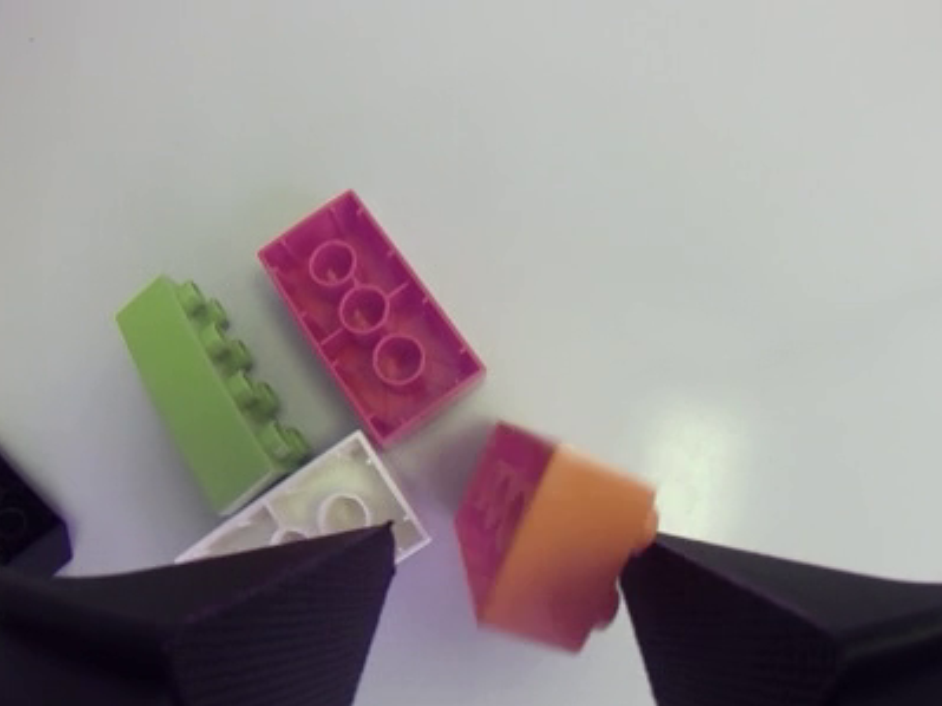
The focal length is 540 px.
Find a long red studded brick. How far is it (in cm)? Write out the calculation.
Position in the image: (369, 317)
Edge pixels: (317, 352), (420, 281)
Apparent size = sqrt((420 - 317)^2 + (352 - 281)^2) = 125 px
Real size ≈ 3.1 cm
Distance from the camera = focal length * real size / apparent size = 540 * 3.1 / 125 = 13.4 cm
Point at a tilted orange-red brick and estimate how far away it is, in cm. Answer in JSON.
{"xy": [548, 548], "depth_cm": 9.4}
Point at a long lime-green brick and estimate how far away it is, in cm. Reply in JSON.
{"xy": [211, 395], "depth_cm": 11.4}
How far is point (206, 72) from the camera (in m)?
0.160
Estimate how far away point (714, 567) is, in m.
0.080
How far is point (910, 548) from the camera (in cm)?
15.3
